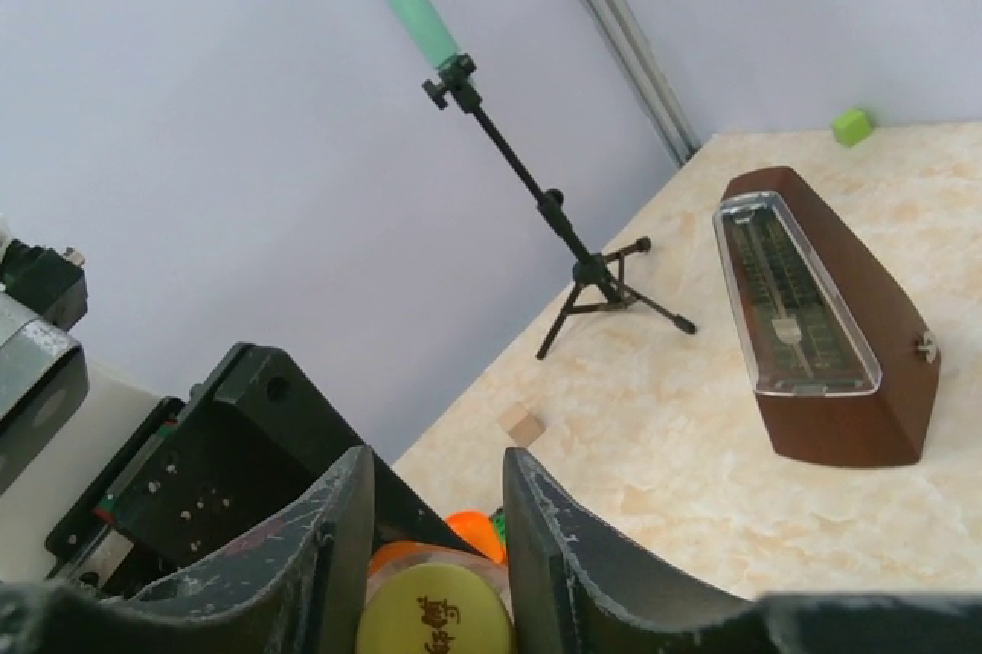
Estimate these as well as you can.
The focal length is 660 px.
Input: How wide do my fingers need to spread to hold the metronome, in cm? Roughly is fine.
Output: 11 centimetres
Input: What's the distance between the yellow cap at (436, 636) and the metronome at (836, 339), in cm? Roughly is fine.
Output: 36 centimetres
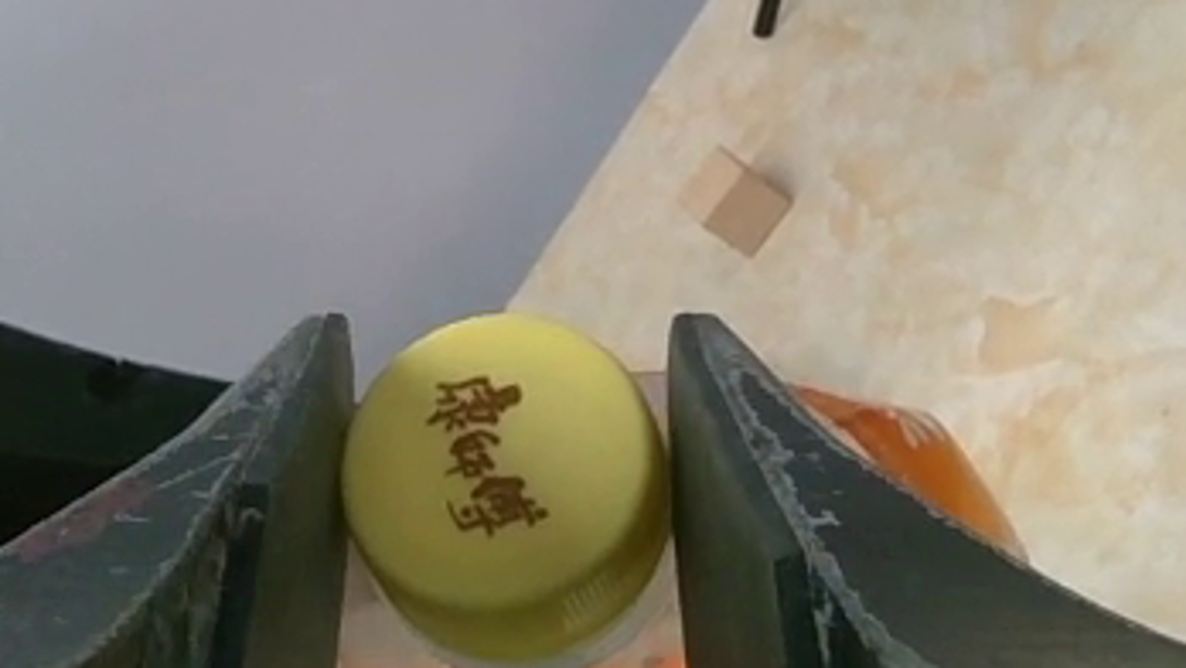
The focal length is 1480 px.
Input: How wide do my fingers need to spread to hold the yellow cap, in cm? Roughly is fine.
Output: 3 centimetres
